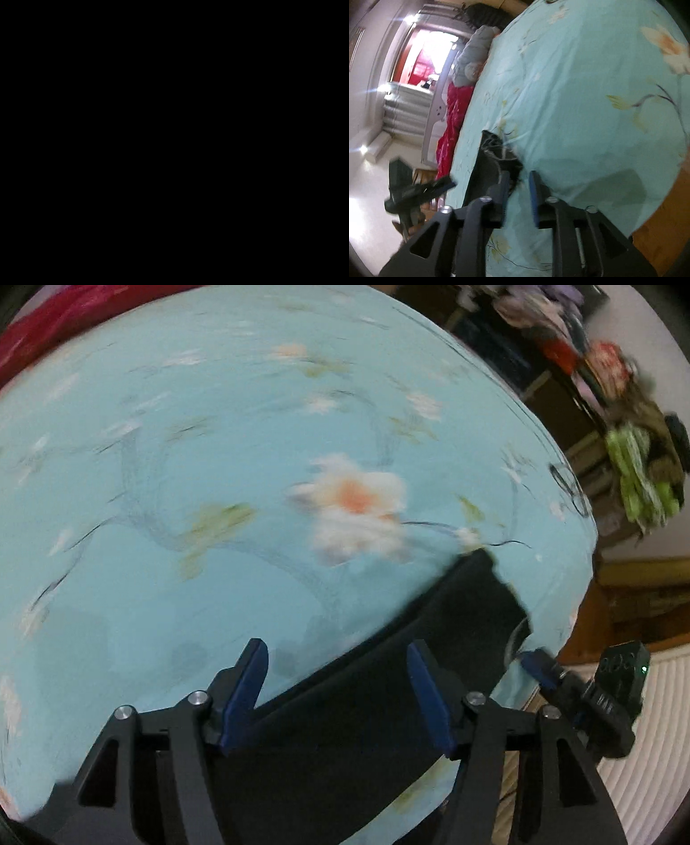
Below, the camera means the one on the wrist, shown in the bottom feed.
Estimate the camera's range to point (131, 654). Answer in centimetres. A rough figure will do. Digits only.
15
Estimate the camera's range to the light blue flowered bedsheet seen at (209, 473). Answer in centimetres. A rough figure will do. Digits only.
20
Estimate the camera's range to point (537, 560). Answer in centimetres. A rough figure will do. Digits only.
28
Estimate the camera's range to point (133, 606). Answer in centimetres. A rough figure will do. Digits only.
16
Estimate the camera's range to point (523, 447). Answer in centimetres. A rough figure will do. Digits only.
34
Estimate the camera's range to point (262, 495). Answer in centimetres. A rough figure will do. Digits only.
21
